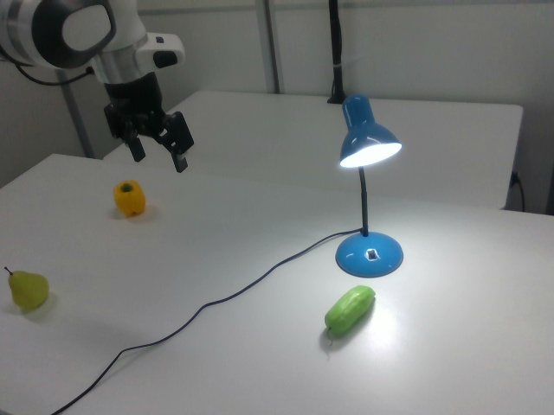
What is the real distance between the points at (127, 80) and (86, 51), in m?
0.099
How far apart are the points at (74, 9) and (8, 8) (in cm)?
7.9
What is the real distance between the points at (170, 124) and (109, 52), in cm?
13.2
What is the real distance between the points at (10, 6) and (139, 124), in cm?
24.7
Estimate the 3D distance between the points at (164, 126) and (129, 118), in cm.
5.6
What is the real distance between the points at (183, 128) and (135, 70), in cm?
11.1
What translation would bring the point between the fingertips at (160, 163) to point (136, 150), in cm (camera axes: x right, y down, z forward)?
-4.2, -2.4, 0.4
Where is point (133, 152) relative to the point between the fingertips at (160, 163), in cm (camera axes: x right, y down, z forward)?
-4.5, -1.9, 0.0
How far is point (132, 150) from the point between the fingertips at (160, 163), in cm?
5.2
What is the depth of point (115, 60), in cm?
71.1
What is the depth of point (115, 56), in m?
0.708
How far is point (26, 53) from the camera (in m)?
0.626
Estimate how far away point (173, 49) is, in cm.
73.6
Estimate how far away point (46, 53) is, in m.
0.614
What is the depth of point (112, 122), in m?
0.846
